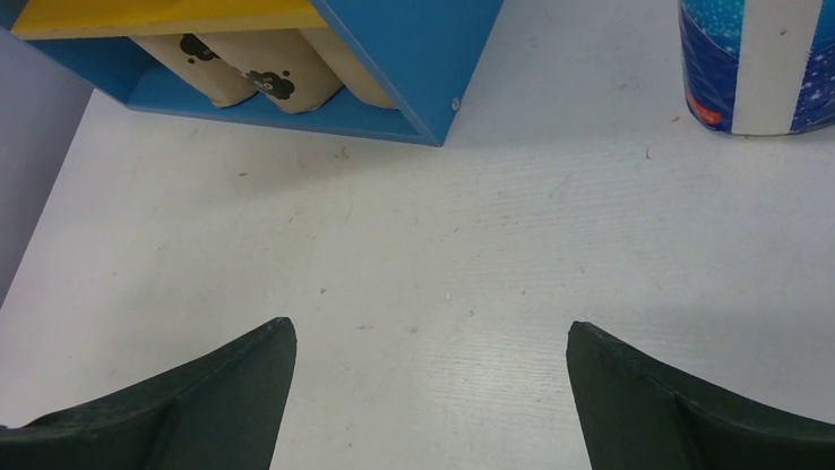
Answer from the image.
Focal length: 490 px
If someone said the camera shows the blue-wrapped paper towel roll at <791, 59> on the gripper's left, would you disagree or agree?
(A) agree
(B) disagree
B
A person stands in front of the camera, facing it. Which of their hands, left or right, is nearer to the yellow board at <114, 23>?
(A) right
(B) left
A
